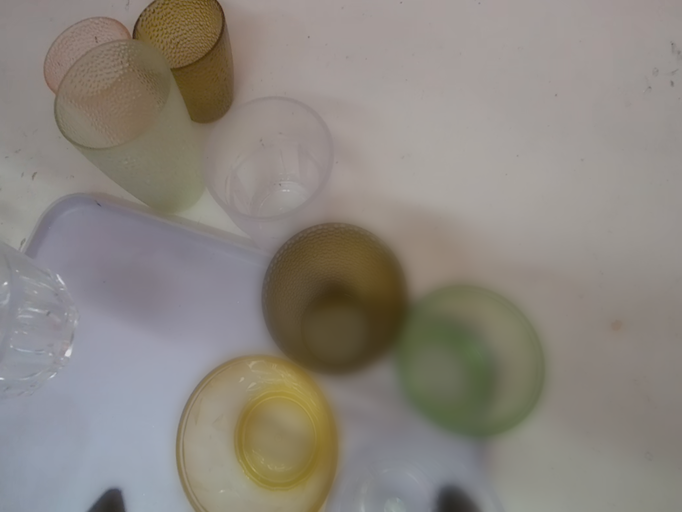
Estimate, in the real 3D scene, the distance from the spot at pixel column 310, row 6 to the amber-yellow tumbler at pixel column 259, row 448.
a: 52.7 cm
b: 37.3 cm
b
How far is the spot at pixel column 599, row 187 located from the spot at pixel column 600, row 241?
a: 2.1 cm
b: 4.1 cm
b
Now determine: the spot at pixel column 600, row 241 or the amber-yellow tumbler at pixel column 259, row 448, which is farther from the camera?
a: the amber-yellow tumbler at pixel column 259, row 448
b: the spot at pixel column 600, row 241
b
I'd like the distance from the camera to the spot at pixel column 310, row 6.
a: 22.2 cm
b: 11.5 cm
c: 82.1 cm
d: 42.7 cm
d
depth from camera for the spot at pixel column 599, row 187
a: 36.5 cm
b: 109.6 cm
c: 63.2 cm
a
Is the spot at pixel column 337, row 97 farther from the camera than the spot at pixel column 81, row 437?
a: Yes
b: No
a
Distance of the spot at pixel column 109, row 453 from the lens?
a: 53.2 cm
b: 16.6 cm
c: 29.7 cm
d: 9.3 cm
c
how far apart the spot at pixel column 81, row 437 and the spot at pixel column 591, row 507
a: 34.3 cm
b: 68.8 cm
a
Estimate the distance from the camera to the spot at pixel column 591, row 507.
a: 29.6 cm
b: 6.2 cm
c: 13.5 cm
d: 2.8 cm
a
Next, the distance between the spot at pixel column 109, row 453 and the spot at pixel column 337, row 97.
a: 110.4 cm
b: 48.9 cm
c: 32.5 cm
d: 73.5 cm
c
